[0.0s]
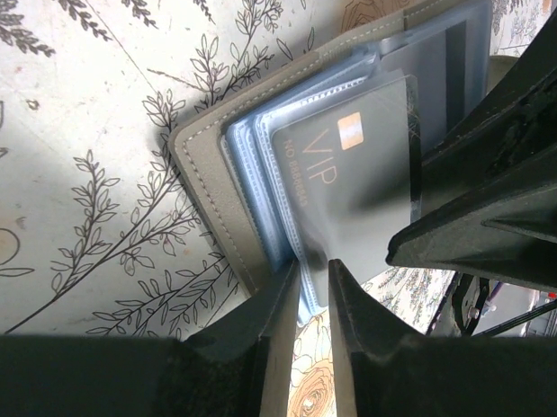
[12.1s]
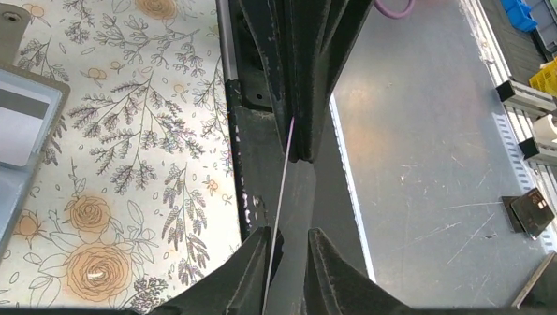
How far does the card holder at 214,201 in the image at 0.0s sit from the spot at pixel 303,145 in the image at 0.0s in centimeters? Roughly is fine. About 3 centimeters, straight-line.
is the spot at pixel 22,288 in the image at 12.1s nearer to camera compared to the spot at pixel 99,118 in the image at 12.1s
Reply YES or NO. YES
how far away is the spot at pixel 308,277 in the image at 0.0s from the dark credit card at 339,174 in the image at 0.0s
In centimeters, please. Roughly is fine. About 4 centimeters apart.
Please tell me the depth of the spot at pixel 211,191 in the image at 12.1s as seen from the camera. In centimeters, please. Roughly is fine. 34 centimeters, roughly.
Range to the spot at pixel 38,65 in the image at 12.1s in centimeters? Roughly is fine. The spot at pixel 38,65 in the image at 12.1s sits about 32 centimeters away.
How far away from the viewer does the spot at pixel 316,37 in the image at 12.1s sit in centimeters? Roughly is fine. That's 13 centimeters.
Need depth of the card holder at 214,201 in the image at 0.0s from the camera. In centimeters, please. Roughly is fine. Somewhere near 12 centimeters.
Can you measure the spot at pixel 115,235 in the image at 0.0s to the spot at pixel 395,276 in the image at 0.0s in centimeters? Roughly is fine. About 18 centimeters apart.
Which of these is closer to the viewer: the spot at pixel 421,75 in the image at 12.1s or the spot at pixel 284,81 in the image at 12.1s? The spot at pixel 284,81 in the image at 12.1s, by the look of it.
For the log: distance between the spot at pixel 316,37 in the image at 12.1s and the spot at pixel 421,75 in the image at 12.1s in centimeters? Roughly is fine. Close to 50 centimeters.
